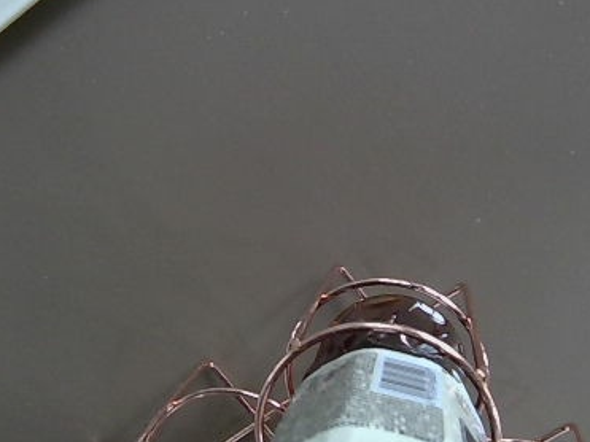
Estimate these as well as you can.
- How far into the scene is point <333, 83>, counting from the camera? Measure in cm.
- It's about 34.8 centimeters away.
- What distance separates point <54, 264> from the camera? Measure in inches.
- About 14.9 inches.
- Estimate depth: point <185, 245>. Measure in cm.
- Its depth is about 37.2 centimeters.
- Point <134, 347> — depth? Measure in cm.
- Somewhere near 38.7 centimeters.
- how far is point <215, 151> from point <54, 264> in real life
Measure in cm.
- Close to 10.4 centimeters.
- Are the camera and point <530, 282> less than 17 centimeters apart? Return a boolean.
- False
